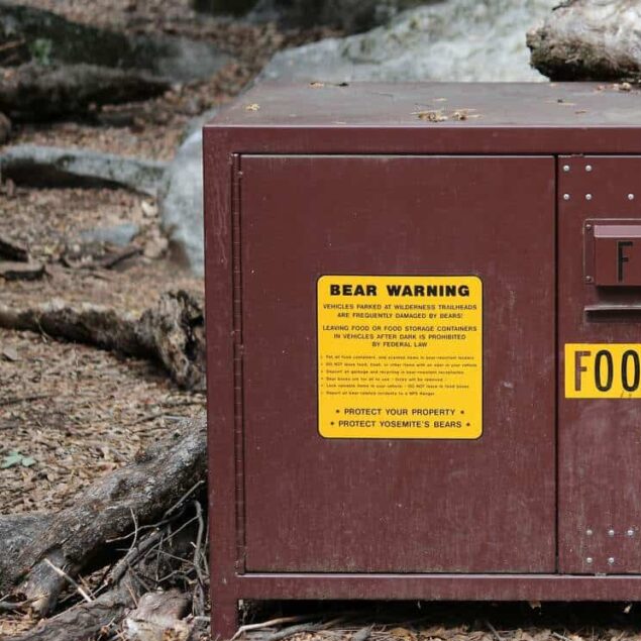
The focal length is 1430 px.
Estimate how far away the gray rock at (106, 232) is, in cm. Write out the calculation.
Endpoints: (80, 234), (140, 234)
Actual size: about 36.1 cm
Size in pixels = 140 - 80 = 60 px
Distance = focal length * actual size / size in pixels = 1430 * 36.1 / 60 = 860.4 cm
